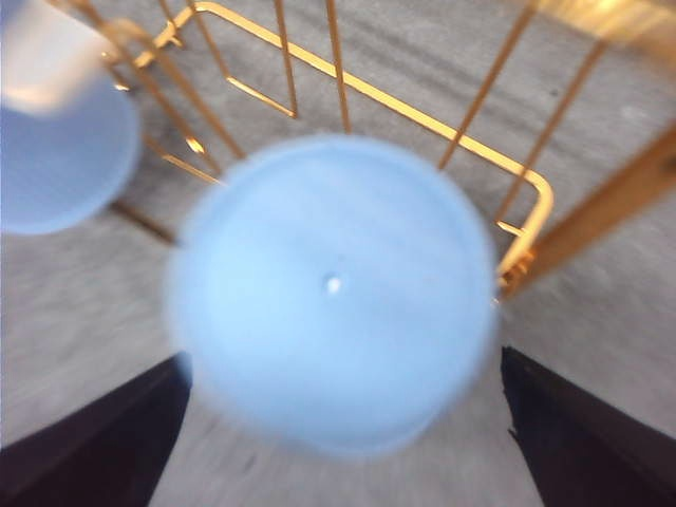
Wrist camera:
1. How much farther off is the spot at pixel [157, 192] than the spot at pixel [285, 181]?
16.0 cm.
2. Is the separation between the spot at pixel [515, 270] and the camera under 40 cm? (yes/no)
Yes.
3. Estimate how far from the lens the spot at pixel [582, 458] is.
8.9 cm.
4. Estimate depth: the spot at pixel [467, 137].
24.8 cm.
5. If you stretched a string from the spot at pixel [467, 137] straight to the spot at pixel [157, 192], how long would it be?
16.3 cm.
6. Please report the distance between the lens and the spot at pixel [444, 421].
21.2 cm.
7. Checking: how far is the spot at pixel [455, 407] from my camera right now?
21.4 cm.
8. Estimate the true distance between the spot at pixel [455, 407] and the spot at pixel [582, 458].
12.8 cm.
